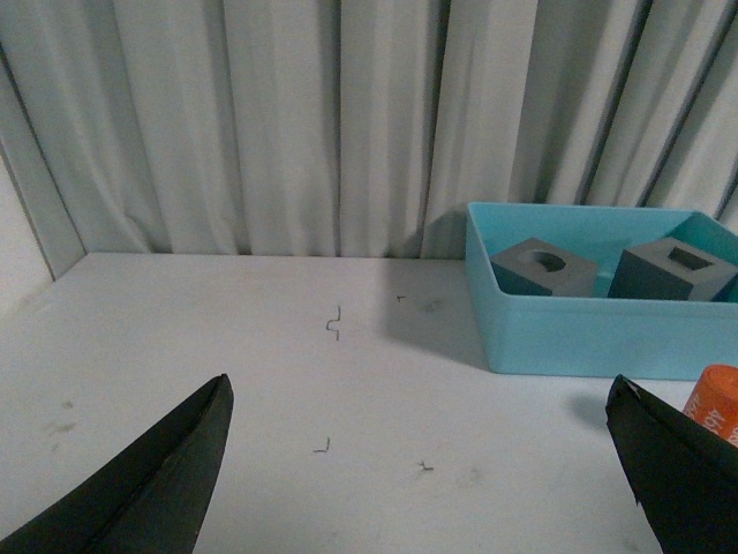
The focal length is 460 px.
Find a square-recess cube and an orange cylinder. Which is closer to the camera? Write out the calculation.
Square-recess cube: pixel (536, 268), depth ≈ 51.3 cm
Orange cylinder: pixel (710, 406), depth ≈ 35.8 cm
Compare the depths: 35.8 < 51.3
Closer: orange cylinder
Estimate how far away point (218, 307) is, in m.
0.580
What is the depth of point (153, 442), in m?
0.076
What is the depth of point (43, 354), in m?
0.504
